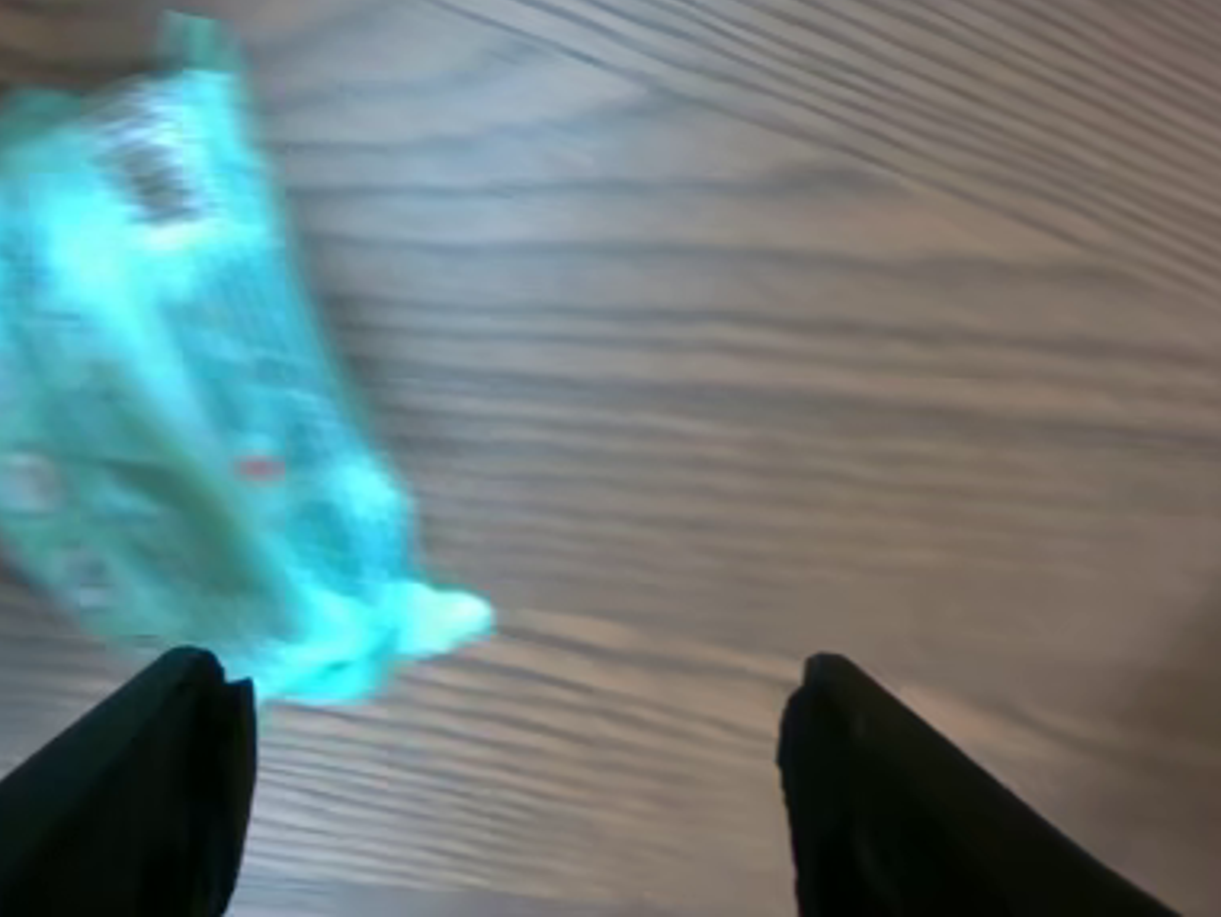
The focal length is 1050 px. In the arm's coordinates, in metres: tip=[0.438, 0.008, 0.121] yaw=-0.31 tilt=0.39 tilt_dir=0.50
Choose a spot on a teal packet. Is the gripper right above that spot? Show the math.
Teal packet: pixel (59, 302)
Going straight down, the gripper lands at: (340, 441)
Error right in the image ≈ -0.046 m
Error up in the image ≈ 0.025 m
Image right, in the arm's axes = (cos(yaw), sin(yaw)) = (cos(-0.31), sin(-0.31)) = (0.952, -0.305)
Image up, in the arm's axes = (-sin(yaw), cos(yaw)) = (0.305, 0.952)
Move = error right × image right + error up × image up = -0.046 × (0.952, -0.305) + 0.025 × (0.305, 0.952) = (-0.036, 0.038) m
New position = tip + move = (0.438, 0.008) + (-0.036, 0.038) = (0.402, 0.046) m
Distance to move = √((-0.036)² + 0.038²) = 0.052 m
Lined up (within 0.02 m)? 0.052 ≥ 0.02, so no
